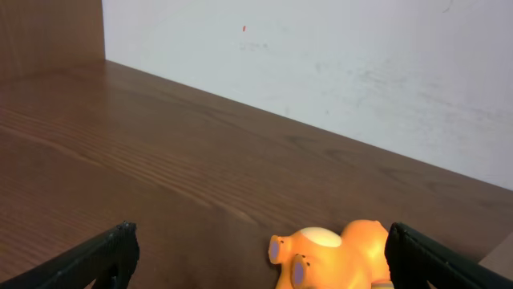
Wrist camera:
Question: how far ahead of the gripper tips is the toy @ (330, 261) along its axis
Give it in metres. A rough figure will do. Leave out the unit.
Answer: 0.08

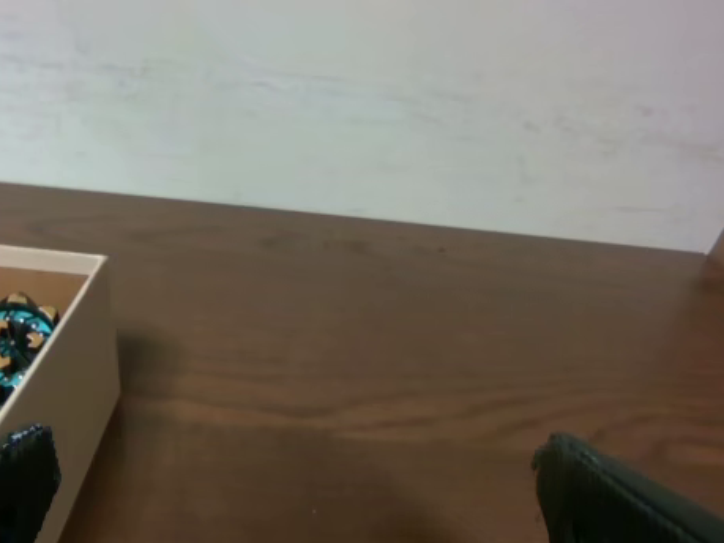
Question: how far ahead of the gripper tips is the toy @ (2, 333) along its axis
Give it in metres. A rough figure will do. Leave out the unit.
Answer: 0.12

